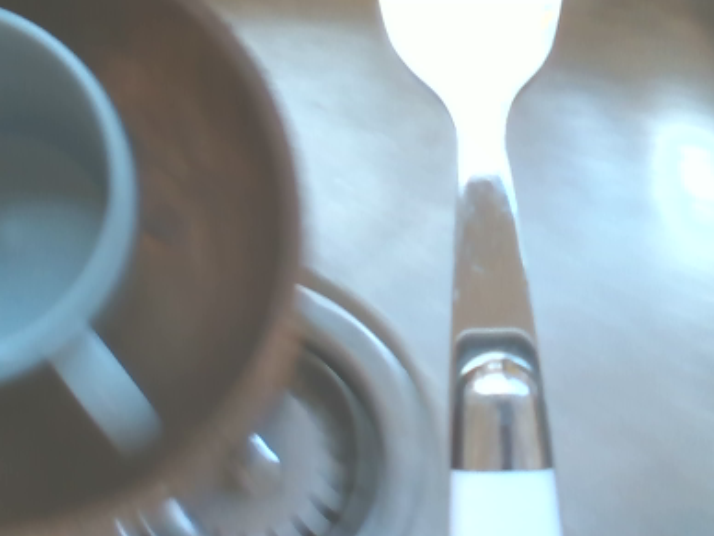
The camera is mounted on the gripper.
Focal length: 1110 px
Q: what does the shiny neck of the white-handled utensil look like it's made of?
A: metal
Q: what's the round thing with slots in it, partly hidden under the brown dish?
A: a sink drain
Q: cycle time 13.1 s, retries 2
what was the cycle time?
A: 13.1 s
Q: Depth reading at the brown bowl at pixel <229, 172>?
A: Approximately 32.0 centimetres
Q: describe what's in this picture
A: A blurry close-up of a sink with a pale mug sitting in a brown bowl that partly covers the drain, and a white-handled utensil lying to the right.
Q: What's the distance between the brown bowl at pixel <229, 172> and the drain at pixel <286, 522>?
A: Approximately 10.3 centimetres
